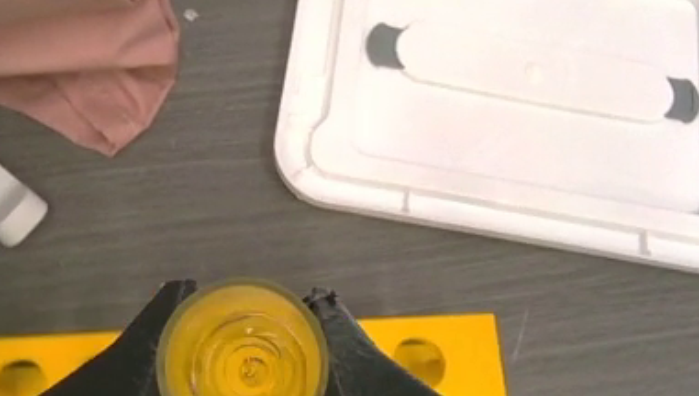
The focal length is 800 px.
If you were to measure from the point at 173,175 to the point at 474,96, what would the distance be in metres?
0.181

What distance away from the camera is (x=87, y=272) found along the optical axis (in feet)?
1.313

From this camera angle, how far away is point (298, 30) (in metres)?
0.459

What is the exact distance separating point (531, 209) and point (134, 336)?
0.366 m

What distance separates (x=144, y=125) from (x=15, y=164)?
0.237ft

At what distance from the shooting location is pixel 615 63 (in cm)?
50.0

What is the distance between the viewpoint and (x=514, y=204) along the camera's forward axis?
45.2 centimetres

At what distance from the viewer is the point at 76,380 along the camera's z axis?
0.094 metres

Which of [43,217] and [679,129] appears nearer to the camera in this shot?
[43,217]

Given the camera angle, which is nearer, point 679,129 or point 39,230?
point 39,230

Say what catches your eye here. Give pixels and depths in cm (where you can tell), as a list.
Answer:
- yellow rack (452, 360): 32.8 cm
- clear tube (241, 365)

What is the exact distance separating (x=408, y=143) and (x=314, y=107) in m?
0.057

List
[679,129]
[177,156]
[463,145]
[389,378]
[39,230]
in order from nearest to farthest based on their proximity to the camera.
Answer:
1. [389,378]
2. [39,230]
3. [177,156]
4. [463,145]
5. [679,129]

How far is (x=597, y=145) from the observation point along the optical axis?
47.8 centimetres

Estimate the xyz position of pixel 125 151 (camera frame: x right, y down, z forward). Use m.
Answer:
(-0.123, -0.026, 0.425)

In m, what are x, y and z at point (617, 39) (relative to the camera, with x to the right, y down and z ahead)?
(0.162, -0.097, 0.507)

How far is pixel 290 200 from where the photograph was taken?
0.435 metres

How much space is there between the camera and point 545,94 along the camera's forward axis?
19.05 inches
